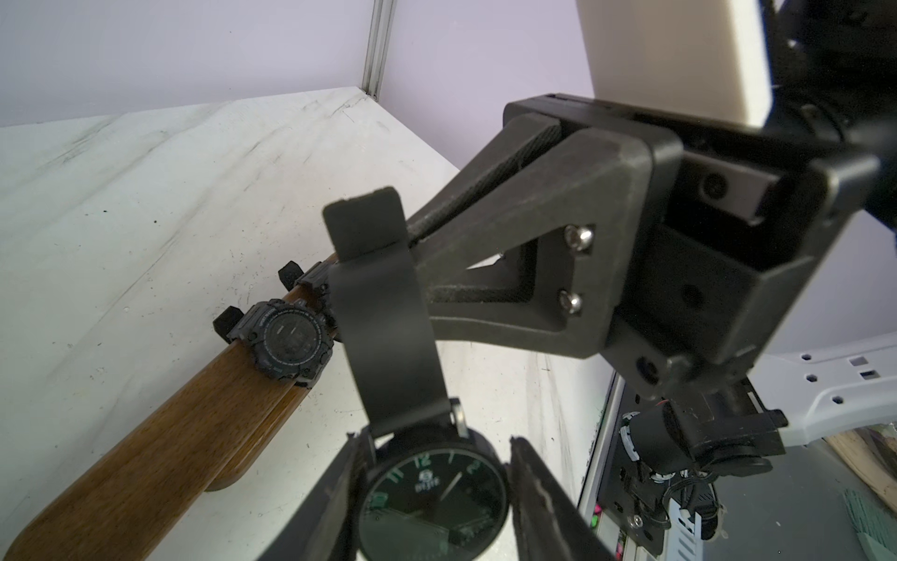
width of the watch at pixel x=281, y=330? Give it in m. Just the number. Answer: 0.06
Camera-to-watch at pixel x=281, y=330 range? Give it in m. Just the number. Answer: 0.22
